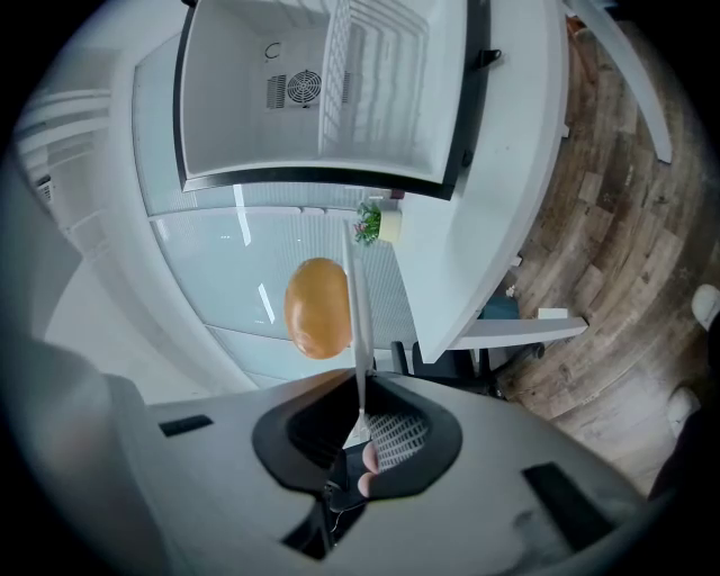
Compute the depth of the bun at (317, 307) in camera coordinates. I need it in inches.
5 inches.
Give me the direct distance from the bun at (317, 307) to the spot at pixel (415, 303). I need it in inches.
13 inches.
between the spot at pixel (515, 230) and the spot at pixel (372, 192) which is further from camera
The spot at pixel (372, 192).
